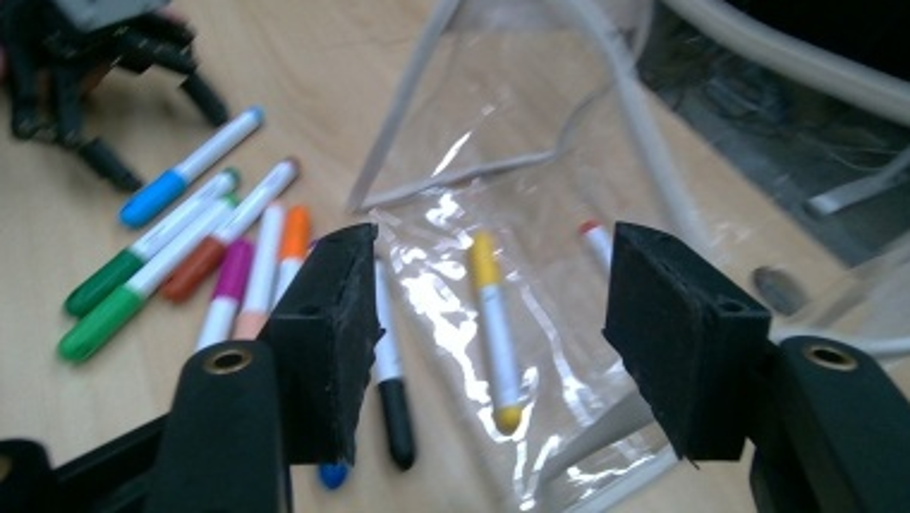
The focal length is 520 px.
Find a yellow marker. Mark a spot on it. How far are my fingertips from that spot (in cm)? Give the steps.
Where the fingertips would meet: at (490, 256), depth ≈ 11.2 cm
Yellow marker: at (492, 327), depth ≈ 33.0 cm
Ahead = object depth - fingertip depth = 33.0 - 11.2 = 21.8 cm
Right of the fingertips ≈ 1.8 cm
Down from the fingertips ≈ 5.8 cm
Straight-line distance = √(ahead² + right² + down²) = √(21.8² + 1.8² + 5.8²) = 22.6 cm
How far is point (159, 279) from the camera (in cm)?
30.5
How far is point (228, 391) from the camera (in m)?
0.060
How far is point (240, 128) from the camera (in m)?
0.393
